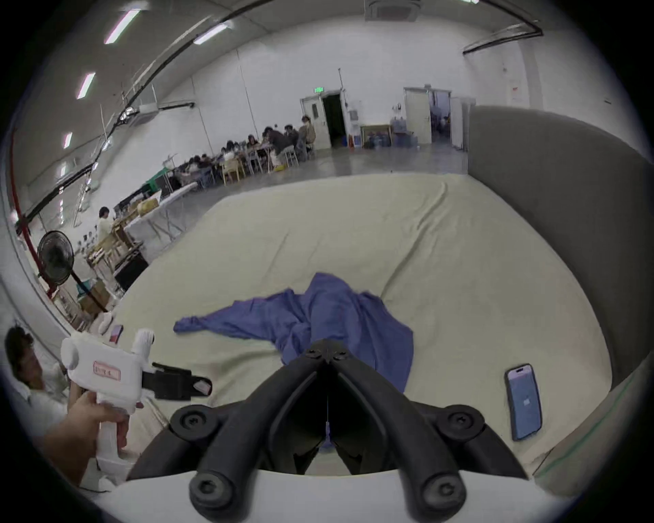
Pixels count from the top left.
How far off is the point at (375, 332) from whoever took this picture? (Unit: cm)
Around 34.6 centimetres
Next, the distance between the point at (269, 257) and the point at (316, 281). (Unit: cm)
Around 22.9 centimetres
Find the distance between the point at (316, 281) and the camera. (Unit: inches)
Around 19.5 inches
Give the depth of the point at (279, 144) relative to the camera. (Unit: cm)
Around 411.5 centimetres
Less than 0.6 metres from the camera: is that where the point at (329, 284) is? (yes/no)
Yes
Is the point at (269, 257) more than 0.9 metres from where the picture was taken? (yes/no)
No
